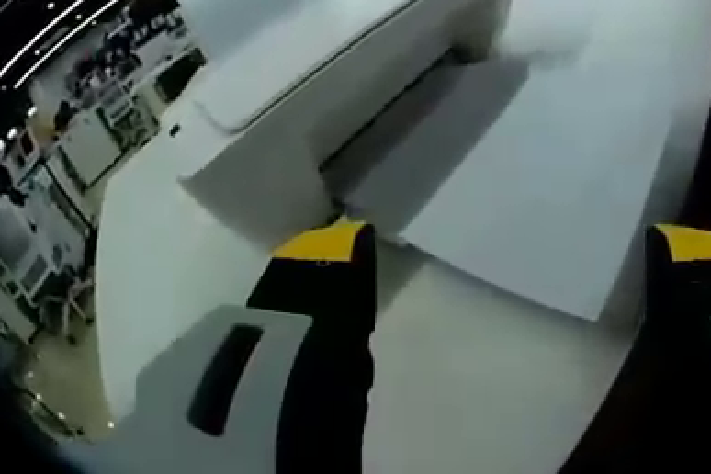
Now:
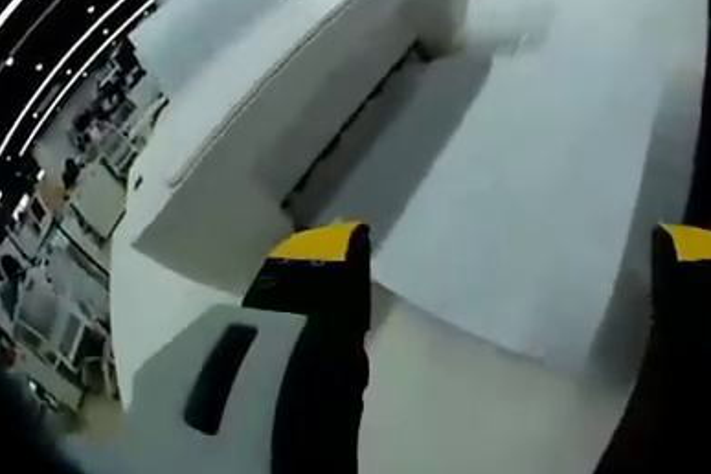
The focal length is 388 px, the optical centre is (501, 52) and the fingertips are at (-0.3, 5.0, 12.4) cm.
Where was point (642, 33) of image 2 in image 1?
[661, 67]
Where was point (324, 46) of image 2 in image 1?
[377, 44]
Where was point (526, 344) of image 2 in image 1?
[547, 295]
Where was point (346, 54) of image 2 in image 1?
[394, 52]
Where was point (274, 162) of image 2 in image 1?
[313, 139]
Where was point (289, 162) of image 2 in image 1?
[326, 139]
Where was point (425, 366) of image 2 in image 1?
[444, 319]
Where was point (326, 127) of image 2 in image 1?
[364, 112]
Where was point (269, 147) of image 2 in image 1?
[309, 129]
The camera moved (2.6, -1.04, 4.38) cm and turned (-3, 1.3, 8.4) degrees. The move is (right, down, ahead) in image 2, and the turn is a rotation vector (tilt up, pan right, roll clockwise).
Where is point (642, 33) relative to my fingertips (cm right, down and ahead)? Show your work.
Same point in image 1: (661, 67)
Lens distortion: small
Without the rotation = (661, 67) rotated by (3, -1.3, -8.4) degrees = (650, 24)
Disparity in y = 24 - 33 = -9 px, too small to triangulate
Depth by eye ≈ 33.3 cm
Right of the camera ≈ 12.6 cm
Down from the camera ≈ -1.6 cm
Offset = (right, down, depth) - fingertips = (12.6, -1.6, 33.3) - (-0.3, 5.0, 12.4) = (12.9, -6.6, 20.9) cm
Would closing now pinch that exact spot? no
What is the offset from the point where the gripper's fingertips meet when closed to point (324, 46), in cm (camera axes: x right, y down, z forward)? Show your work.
Same point in image 1: (377, 44)
Lens distortion: too large to triangulate
Depth by eye ≈ 25.1 cm
Right of the camera ≈ -12.4 cm
Down from the camera ≈ -0.4 cm
Offset = (right, down, depth) - fingertips = (-12.4, -0.4, 25.1) - (-0.3, 5.0, 12.4) = (-12.1, -5.4, 12.7) cm
Would closing now pinch that exact spot? no
